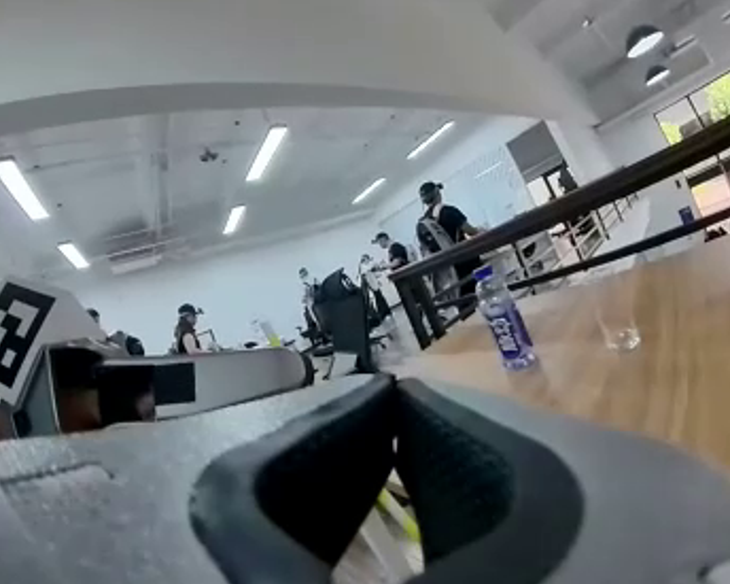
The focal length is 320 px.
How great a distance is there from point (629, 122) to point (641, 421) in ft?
25.008

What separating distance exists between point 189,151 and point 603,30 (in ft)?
23.373

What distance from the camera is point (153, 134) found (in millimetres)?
3185

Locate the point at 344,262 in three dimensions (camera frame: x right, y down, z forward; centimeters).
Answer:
(-41.4, -59.6, 652.3)

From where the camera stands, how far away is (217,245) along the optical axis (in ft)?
19.634

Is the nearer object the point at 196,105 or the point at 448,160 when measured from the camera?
the point at 196,105

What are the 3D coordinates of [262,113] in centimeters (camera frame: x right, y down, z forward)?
(-140.4, -229.2, 370.3)

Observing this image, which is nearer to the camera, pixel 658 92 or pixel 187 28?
pixel 187 28

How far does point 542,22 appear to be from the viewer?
3.312 metres

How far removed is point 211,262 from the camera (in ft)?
19.377

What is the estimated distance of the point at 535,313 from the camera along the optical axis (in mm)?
859

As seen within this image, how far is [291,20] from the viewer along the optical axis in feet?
5.206

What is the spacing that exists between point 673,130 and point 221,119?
8.001 meters

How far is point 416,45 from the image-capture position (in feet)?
7.231

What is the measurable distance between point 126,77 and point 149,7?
0.527 m

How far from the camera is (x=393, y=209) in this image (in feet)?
19.539

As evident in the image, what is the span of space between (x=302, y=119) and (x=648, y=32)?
4.669 metres

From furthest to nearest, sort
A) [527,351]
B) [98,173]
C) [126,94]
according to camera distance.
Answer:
[98,173], [126,94], [527,351]

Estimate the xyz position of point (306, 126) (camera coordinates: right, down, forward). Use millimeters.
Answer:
(-905, -2424, 4304)

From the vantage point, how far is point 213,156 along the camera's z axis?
305.8cm

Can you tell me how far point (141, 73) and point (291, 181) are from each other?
181.76 inches

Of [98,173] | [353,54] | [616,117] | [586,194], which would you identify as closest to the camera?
[586,194]

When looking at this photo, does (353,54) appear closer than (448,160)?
Yes
